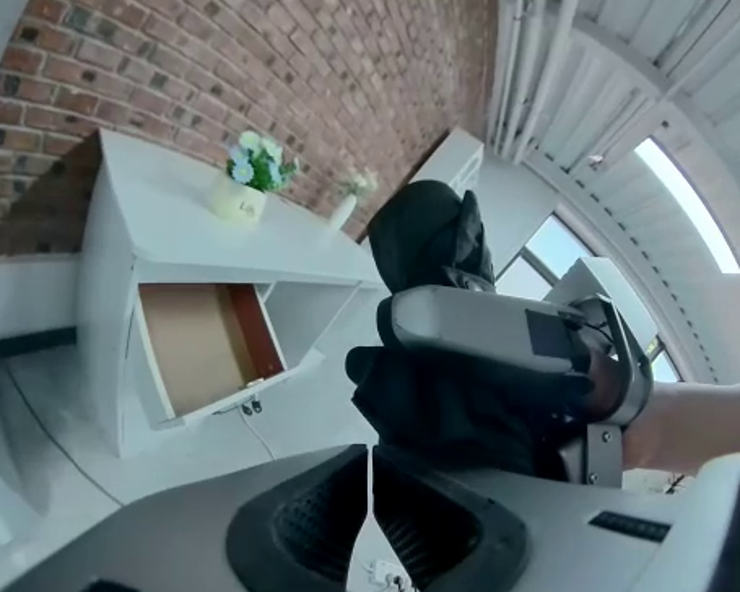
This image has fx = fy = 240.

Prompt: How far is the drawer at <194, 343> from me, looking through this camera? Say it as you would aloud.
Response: Forty-seven centimetres.

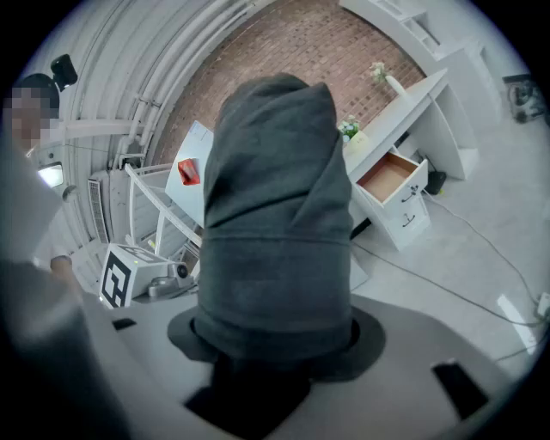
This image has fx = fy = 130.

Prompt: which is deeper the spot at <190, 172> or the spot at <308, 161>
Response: The spot at <190, 172>.

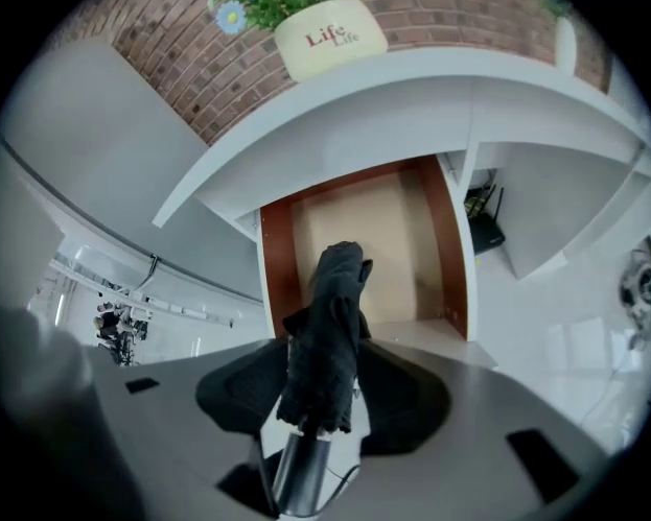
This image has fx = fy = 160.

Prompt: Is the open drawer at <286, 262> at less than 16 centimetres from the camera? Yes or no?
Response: No.

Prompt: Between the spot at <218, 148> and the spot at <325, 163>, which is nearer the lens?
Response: The spot at <218, 148>.

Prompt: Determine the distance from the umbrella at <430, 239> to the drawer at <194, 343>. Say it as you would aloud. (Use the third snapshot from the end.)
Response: Fifty-five centimetres.

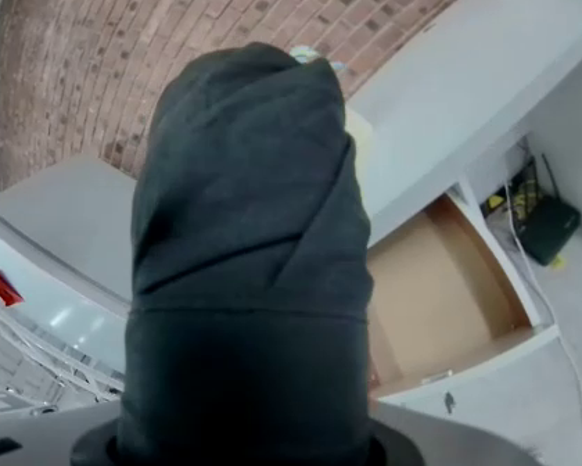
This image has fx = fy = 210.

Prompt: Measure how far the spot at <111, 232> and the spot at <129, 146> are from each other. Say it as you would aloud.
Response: Forty-five centimetres.

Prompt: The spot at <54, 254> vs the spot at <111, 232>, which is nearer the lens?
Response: The spot at <54, 254>.

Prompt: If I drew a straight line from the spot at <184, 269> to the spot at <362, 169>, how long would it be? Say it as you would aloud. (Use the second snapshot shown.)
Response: Eighty centimetres.

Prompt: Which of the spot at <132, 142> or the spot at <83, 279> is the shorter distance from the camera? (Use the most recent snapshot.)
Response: The spot at <83, 279>.

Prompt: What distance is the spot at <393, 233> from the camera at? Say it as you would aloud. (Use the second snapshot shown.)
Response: Sixty-nine centimetres.

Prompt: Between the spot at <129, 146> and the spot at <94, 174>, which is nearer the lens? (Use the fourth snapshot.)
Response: The spot at <94, 174>.

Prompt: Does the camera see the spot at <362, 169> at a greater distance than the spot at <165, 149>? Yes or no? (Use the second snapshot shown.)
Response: No.

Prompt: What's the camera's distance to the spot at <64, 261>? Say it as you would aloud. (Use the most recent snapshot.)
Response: Thirty-three centimetres.

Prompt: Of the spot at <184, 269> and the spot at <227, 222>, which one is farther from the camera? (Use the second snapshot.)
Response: The spot at <184, 269>.

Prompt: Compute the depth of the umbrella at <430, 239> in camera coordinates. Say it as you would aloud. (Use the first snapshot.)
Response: Fifteen centimetres.

